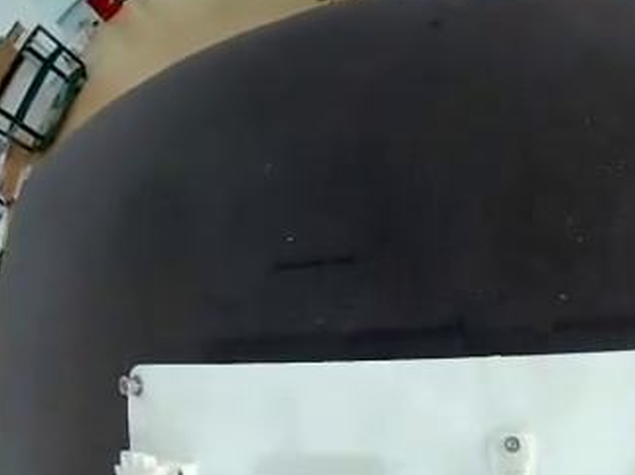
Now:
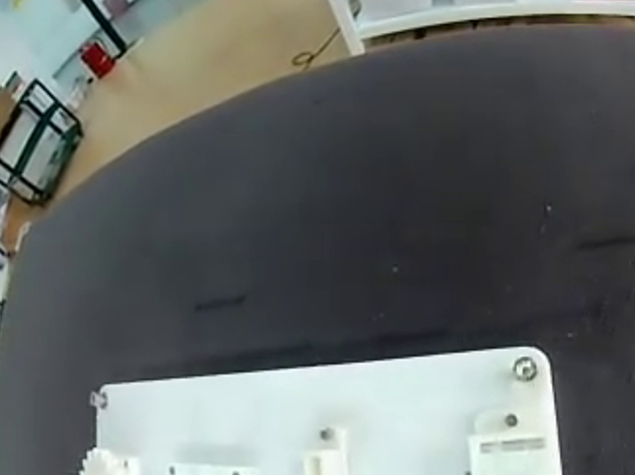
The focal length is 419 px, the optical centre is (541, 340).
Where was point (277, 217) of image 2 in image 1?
[397, 157]
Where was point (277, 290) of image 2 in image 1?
[408, 252]
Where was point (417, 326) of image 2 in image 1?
[613, 313]
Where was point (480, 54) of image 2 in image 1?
[631, 5]
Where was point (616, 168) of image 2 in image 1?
out of view
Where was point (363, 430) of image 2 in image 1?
[558, 438]
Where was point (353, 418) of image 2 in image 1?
[544, 425]
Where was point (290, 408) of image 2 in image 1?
[450, 412]
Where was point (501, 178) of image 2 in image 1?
out of view
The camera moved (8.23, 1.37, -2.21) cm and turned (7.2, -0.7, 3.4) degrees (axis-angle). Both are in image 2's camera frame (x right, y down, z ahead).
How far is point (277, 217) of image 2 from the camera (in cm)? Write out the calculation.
Match in image 1: (397, 157)
Lens distortion: too large to triangulate
Depth ≈ 19.0 cm
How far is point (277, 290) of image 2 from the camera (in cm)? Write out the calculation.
Match in image 1: (408, 252)
Lens distortion: too large to triangulate
Depth ≈ 17.9 cm
